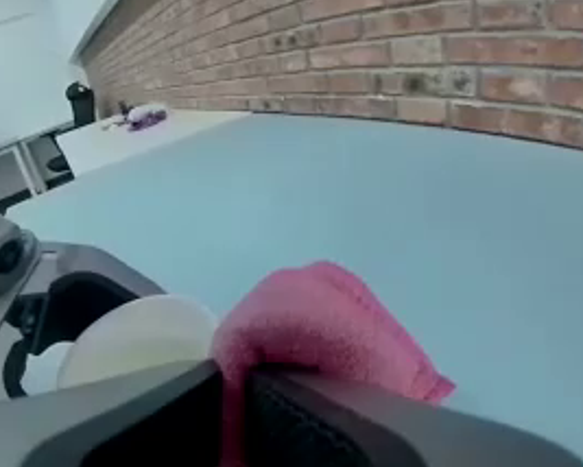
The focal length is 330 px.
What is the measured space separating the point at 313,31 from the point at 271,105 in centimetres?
29.3

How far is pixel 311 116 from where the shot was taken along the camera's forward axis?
2.830 ft

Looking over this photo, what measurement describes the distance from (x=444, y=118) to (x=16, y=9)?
4.262 metres

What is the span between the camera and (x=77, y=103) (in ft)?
8.786

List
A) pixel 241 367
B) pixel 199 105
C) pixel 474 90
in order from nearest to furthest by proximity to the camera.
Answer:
pixel 241 367 → pixel 474 90 → pixel 199 105

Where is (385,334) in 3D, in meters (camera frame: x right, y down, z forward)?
(0.034, 0.036, 0.117)

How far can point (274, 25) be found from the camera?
2.595 ft

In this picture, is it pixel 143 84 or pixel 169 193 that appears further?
pixel 143 84

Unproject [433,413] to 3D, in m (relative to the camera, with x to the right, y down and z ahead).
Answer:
(0.036, 0.044, 0.076)

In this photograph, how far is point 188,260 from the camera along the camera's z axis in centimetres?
37.8

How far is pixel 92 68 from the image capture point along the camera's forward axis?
8.868ft

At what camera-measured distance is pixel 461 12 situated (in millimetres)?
469

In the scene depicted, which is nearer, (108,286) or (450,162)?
(108,286)

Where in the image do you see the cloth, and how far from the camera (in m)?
(324,326), 0.109 m

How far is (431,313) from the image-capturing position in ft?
0.865

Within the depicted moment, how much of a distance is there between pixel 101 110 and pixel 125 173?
299.8 cm

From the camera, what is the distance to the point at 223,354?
0.108 metres

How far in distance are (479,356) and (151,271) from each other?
334 mm
